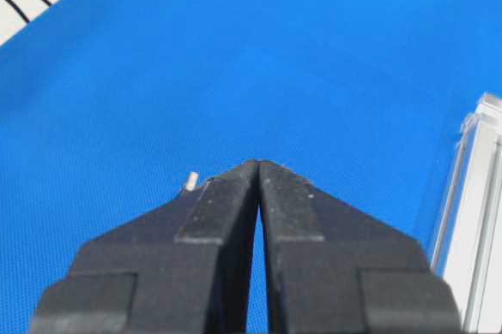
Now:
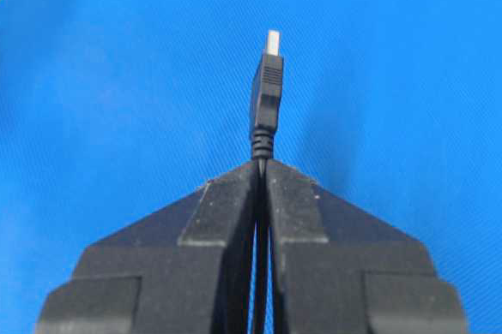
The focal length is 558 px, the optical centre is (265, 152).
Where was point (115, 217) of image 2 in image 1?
[22, 273]
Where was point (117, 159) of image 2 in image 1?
[38, 226]
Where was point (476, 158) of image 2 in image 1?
hidden
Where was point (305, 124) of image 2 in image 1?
hidden
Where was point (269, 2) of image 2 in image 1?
[196, 132]
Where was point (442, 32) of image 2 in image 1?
[323, 186]
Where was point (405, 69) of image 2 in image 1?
hidden
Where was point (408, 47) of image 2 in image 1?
hidden
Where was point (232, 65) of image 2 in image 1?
[154, 173]
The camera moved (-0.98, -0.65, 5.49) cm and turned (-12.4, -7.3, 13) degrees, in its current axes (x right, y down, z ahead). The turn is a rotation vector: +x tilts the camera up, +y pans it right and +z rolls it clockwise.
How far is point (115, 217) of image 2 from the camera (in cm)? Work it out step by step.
In image 1: (22, 273)
Lens distortion: small
With the camera's turn undone = (22, 273) rotated by (12.4, 7.3, -13) degrees = (126, 189)
Shift in y = 189 - 217 = -28 px
Pixels from centre = 189 - 152 = 37 px
Depth = (focal length * move down - pixels from centre * move ahead) / shift = (558 * (-0.65) - 37 * 5.49) / (-28) = (-362.7 - 203.13) / (-28) = -565.83 / (-28) = 20.2 cm
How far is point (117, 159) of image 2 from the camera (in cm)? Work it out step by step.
In image 1: (38, 226)
Lens distortion: small
With the camera's turn undone = (38, 226) rotated by (12.4, 7.3, -13) degrees = (127, 144)
Shift in y = 144 - 159 = -15 px
Pixels from centre = 144 - 152 = -8 px
Depth = (focal length * move down - pixels from centre * move ahead) / shift = (558 * (-0.65) - (-8) * 5.49) / (-15) = (-362.7 - (-43.92)) / (-15) = -318.78 / (-15) = 21.3 cm
